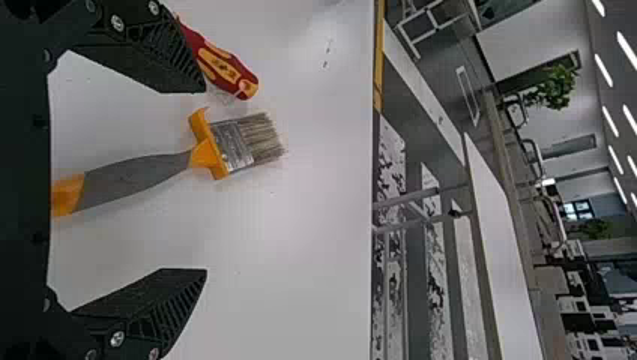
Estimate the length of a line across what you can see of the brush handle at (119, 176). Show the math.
True size: about 2.3 cm
Edge pixels: (116, 164), (125, 196)
Apparent size = sqrt((125 - 116)^2 + (196 - 164)^2) = 33 px
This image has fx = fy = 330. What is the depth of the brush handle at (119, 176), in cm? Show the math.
Depth = focal length * true size / apparent size = 330 * 2.3 / 33 = 23.0 cm
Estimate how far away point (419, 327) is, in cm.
212.5
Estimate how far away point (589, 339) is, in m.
6.846
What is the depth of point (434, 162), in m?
3.354
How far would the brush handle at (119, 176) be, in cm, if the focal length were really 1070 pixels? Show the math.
Depth = focal length * true size / apparent size = 1070 * 2.3 / 33 = 74.6 cm
